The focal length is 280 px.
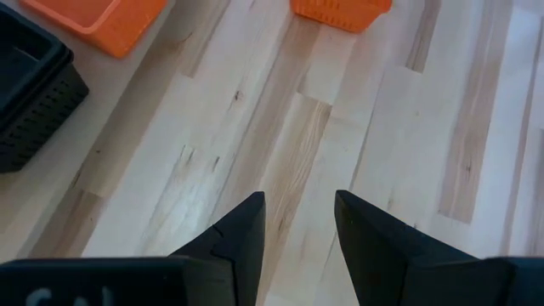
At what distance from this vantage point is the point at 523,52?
34.2 cm

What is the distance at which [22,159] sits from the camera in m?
0.21

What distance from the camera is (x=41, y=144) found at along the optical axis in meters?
0.22

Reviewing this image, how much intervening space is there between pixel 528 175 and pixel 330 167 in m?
0.23

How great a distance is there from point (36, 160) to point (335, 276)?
0.932 ft

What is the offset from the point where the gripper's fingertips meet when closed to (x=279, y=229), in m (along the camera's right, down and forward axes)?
(-0.006, 0.053, 0.163)

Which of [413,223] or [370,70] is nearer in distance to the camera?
[413,223]

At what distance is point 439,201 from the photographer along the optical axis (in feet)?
0.95

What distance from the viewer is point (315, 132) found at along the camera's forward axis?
0.30 meters

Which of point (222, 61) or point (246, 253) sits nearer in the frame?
point (246, 253)

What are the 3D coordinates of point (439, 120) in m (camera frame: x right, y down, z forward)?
(0.188, -0.041, 0.312)

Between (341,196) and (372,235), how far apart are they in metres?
0.03

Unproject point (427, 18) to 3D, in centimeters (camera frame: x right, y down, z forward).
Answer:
(19.4, -17.4, 34.4)

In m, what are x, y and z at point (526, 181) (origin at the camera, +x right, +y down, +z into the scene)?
(0.279, 0.028, 0.301)

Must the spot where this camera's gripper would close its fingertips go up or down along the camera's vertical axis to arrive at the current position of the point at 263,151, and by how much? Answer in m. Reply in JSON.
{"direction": "up", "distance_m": 0.024}

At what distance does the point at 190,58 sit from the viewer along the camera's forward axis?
12.18 inches

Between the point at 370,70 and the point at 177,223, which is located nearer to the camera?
the point at 177,223

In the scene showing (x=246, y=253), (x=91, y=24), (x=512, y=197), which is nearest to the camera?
(x=246, y=253)

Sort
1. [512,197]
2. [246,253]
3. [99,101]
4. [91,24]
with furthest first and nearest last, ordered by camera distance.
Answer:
[512,197]
[91,24]
[99,101]
[246,253]

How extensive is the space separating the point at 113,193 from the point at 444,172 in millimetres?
346

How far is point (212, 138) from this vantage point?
0.949ft

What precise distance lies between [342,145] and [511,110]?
0.21m

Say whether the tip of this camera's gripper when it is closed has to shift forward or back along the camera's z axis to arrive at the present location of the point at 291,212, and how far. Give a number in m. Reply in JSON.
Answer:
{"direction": "forward", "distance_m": 0.168}

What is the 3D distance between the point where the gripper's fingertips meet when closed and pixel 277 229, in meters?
0.17

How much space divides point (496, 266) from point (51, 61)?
242 millimetres

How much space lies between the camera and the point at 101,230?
26.1cm

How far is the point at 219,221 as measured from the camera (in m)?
0.08
